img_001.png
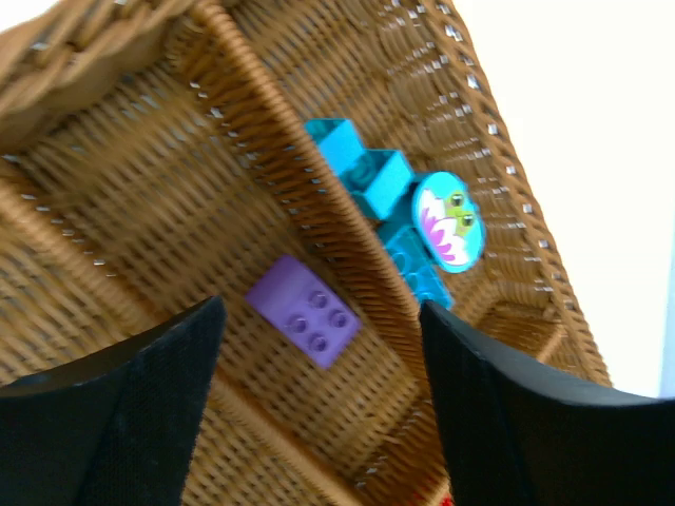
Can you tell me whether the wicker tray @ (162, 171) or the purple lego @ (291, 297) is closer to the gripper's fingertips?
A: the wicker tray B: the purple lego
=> B
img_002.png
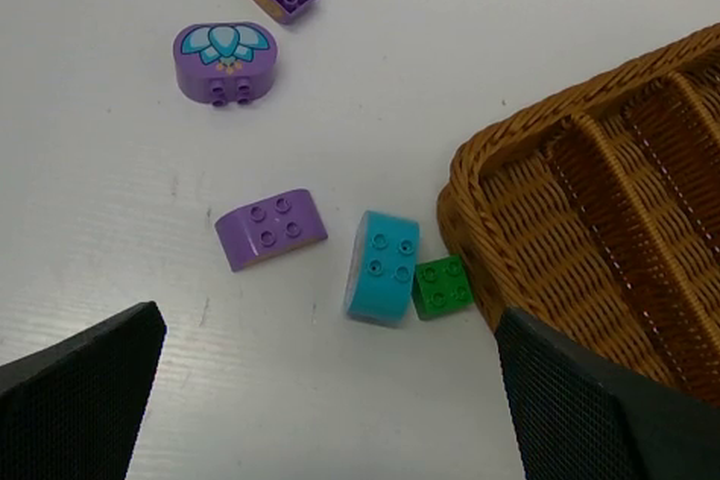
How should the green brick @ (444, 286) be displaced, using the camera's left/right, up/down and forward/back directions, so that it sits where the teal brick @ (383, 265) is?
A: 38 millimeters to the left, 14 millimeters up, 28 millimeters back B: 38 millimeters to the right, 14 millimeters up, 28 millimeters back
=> A
